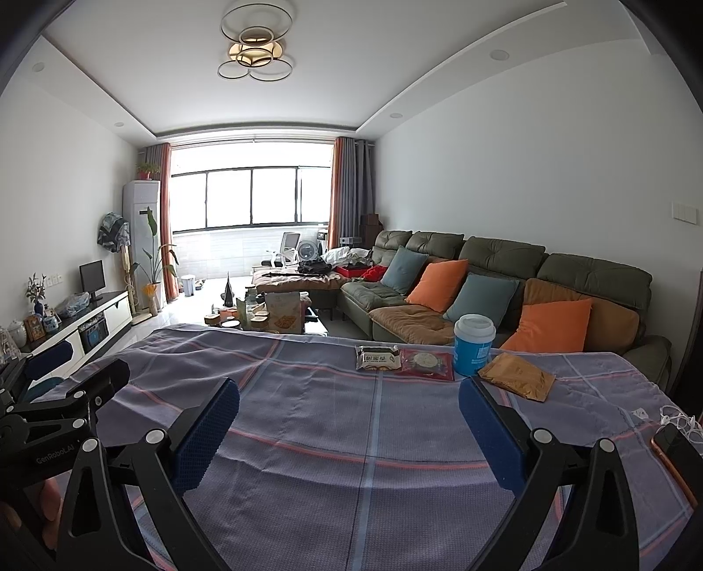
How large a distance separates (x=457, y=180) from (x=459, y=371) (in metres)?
2.233

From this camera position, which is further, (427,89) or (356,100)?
(356,100)

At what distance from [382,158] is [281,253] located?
6.522 ft

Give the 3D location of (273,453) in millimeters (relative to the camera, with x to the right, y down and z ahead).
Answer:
(-66, 136, 208)

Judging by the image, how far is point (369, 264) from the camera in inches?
113.73

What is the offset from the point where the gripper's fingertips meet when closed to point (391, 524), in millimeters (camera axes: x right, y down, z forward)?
(31, 121, 11)

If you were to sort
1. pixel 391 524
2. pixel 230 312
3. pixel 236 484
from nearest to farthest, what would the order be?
pixel 391 524 < pixel 236 484 < pixel 230 312

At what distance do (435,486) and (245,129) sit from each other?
3.748 m

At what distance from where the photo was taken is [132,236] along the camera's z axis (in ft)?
7.822

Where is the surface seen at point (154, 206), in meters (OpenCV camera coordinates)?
(-2.387, -1.186, 2.577)

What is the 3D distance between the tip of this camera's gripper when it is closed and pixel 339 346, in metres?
0.289

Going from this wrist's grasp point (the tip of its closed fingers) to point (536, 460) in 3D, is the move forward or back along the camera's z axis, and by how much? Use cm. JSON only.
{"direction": "back", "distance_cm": 7.8}

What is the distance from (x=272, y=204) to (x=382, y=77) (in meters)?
2.781

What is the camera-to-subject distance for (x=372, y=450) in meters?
0.219

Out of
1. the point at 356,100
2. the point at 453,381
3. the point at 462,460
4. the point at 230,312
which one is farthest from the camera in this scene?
the point at 356,100

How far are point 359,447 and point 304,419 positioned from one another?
0.067 m

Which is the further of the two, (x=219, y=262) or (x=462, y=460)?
(x=219, y=262)

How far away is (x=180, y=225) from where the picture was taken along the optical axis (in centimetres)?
373.9

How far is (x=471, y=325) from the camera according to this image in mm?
328

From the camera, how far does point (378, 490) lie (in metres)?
0.173

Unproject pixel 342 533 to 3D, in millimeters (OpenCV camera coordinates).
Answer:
(-3, 159, 134)

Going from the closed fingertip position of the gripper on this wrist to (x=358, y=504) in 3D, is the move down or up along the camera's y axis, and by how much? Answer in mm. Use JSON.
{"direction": "down", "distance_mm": 115}

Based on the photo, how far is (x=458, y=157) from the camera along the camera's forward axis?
199.4 centimetres

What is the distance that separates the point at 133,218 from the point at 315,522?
11.651 ft

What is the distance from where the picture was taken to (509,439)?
65 millimetres

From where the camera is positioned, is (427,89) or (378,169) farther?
(378,169)

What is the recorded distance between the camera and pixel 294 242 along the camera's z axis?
3.785m
